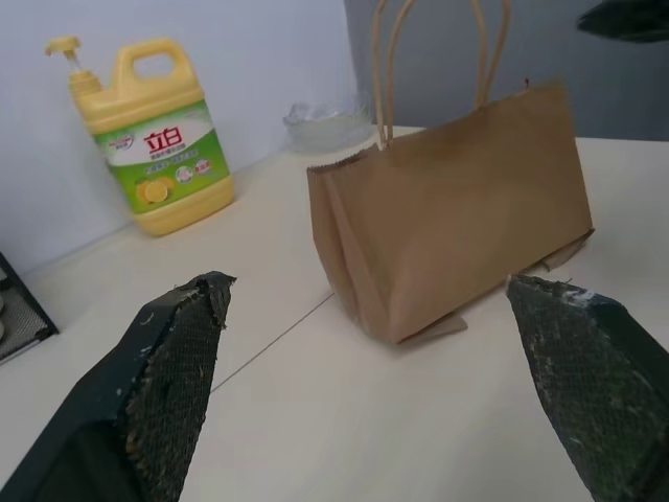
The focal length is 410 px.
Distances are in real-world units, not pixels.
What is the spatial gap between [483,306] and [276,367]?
0.545ft

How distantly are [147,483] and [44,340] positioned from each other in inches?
17.10

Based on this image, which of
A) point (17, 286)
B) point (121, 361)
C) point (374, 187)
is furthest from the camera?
point (17, 286)

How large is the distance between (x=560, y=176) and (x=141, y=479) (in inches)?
13.36

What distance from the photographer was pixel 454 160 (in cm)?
28.7

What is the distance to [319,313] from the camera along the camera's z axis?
0.36 m

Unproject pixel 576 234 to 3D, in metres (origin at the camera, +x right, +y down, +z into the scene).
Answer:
(0.198, -0.014, 0.334)

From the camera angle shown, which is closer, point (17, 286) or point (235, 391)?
point (235, 391)

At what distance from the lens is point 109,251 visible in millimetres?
559

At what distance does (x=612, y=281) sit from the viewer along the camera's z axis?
12.24 inches

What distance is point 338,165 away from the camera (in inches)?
10.26

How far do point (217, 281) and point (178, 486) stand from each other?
4.4cm

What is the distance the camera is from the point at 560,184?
0.32 m

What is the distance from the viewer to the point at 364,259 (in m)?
0.27

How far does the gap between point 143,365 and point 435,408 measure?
0.747 ft

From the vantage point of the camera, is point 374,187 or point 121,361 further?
point 374,187

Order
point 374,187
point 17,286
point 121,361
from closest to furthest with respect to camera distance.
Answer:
point 121,361 → point 374,187 → point 17,286

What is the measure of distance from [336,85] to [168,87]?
408 mm

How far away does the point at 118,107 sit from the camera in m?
0.48

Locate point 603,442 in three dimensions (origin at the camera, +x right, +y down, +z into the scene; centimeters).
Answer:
(4.5, 3.2, 6.8)

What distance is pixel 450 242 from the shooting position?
11.63 inches

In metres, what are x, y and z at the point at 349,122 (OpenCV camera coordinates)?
(0.026, -0.218, 0.693)
